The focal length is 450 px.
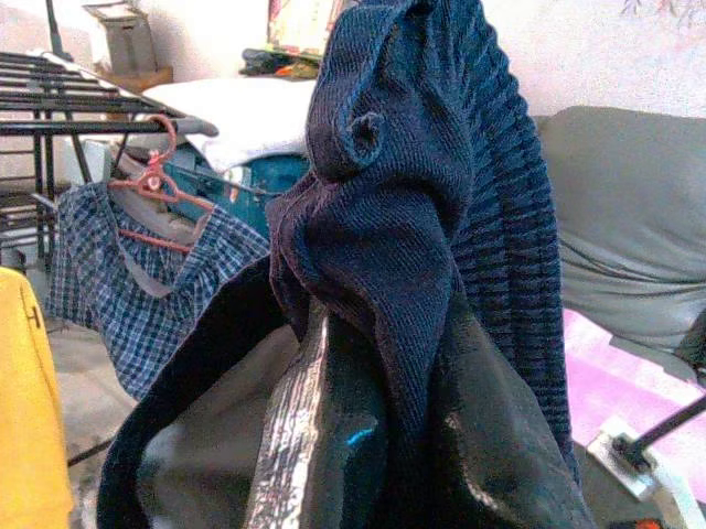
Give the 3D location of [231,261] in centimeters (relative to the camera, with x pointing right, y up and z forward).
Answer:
(-18.6, 0.2, 65.8)

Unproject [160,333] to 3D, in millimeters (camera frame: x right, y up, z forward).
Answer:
(-311, -112, 703)

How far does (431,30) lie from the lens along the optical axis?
0.262ft

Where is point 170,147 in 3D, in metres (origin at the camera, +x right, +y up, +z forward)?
(-0.272, 0.170, 0.646)

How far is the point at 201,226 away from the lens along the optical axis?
0.68m

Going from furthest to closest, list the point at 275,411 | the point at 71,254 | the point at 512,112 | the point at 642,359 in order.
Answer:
the point at 642,359 → the point at 71,254 → the point at 512,112 → the point at 275,411

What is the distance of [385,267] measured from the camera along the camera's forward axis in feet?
0.21

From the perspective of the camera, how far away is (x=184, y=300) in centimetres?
68.4

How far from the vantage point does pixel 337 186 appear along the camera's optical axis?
0.07 metres

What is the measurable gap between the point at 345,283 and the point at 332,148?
20 mm

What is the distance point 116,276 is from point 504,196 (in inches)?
27.82

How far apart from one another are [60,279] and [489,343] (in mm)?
820

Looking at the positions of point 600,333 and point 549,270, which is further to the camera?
point 600,333

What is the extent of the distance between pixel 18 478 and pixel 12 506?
0.03 metres

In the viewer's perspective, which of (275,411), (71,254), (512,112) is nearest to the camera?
(275,411)

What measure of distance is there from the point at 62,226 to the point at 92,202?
5.7cm

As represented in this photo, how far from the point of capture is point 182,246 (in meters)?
0.70

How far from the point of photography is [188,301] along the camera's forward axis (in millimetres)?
683

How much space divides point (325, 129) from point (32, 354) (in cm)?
52.5

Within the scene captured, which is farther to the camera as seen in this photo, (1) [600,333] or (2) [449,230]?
(1) [600,333]

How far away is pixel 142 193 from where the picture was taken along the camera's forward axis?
0.68 m

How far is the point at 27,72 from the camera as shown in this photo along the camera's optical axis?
2.835 ft

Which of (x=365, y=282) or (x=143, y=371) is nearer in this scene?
(x=365, y=282)
